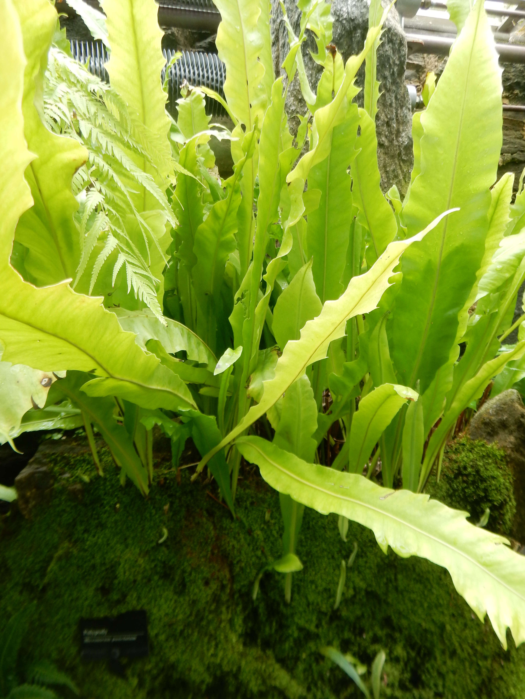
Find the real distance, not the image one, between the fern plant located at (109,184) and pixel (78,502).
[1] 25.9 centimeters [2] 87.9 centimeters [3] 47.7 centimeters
[3] 47.7 centimeters
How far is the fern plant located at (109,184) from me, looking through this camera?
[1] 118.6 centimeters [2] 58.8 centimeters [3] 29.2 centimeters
[2] 58.8 centimeters
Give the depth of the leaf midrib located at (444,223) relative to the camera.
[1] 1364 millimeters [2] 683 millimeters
[2] 683 millimeters
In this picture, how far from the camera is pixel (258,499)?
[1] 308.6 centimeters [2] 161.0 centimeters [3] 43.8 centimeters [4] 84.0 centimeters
[4] 84.0 centimeters
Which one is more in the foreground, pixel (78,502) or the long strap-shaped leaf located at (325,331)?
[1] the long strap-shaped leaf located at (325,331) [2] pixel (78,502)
[1] the long strap-shaped leaf located at (325,331)
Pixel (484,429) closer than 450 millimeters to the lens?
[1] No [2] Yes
[1] No
